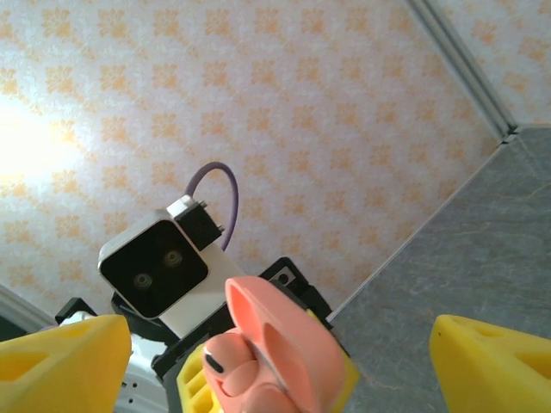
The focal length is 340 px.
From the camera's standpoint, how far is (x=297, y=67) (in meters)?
0.69

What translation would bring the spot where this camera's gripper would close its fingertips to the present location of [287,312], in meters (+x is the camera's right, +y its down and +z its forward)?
(0.002, -0.004, 0.004)

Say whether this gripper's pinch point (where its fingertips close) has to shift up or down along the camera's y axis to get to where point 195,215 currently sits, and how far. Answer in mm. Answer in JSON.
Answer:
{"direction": "up", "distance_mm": 29}

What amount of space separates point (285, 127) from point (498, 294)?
0.48 metres

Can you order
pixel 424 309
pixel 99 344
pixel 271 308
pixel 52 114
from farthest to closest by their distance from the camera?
1. pixel 52 114
2. pixel 424 309
3. pixel 271 308
4. pixel 99 344

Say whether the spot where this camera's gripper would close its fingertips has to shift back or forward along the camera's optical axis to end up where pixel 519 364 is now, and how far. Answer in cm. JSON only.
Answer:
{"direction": "back", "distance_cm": 2.9}

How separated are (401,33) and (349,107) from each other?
0.19m

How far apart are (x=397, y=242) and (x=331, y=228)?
175mm

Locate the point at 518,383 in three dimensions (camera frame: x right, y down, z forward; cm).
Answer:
(4.4, 3.3, 6.1)

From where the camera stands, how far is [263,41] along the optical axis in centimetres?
66.6

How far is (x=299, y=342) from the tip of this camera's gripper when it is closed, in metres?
0.008

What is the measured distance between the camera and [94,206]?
2.229 feet

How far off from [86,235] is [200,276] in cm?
62.4

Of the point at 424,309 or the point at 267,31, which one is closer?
the point at 424,309

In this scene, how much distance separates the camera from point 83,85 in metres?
0.63

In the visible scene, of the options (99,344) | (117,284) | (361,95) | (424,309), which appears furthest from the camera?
(361,95)

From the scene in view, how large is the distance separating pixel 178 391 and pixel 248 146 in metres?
0.60

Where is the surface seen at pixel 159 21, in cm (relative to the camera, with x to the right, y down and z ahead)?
(-22.4, -34.2, 62.8)

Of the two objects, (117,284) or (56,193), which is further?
(56,193)

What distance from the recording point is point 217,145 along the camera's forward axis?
69.5cm

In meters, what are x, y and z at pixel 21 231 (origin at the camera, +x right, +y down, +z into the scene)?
(-0.516, 0.056, 0.667)

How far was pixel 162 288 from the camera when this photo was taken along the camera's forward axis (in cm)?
16.9

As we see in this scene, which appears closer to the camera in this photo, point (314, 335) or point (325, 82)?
point (314, 335)

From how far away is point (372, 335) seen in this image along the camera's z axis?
0.62 meters

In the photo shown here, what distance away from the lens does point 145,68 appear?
0.64 metres

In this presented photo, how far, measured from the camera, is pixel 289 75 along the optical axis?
0.69 m

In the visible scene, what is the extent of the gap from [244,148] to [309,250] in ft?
0.91
